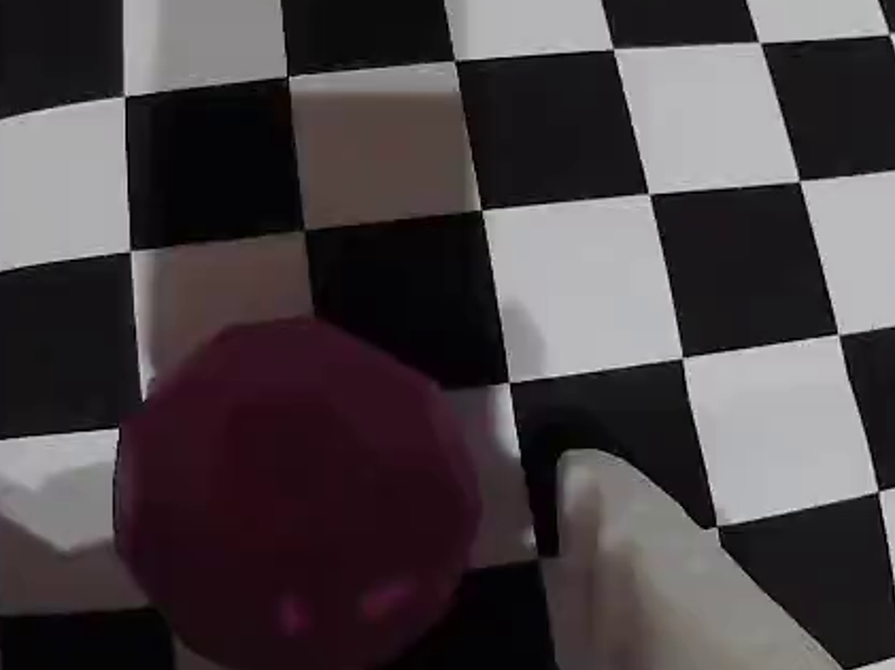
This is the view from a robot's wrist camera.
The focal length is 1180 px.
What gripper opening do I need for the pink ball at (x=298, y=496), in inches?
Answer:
I'd put it at 1.3 in.
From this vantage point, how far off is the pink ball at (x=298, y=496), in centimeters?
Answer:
9.6 cm from the camera.
